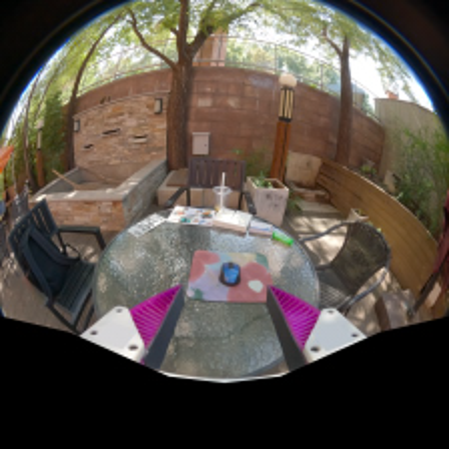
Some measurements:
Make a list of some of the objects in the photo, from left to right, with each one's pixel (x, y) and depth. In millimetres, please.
- colorful mouse pad: [203, 283], 496 mm
- black metal chair: [203, 173], 1418 mm
- clear plastic cup: [221, 193], 815 mm
- blue computer mouse: [229, 275], 487 mm
- open book: [231, 219], 770 mm
- white stone planter: [271, 203], 2002 mm
- green marker: [281, 237], 701 mm
- wooden lamp post: [287, 83], 1647 mm
- black metal chair: [363, 251], 822 mm

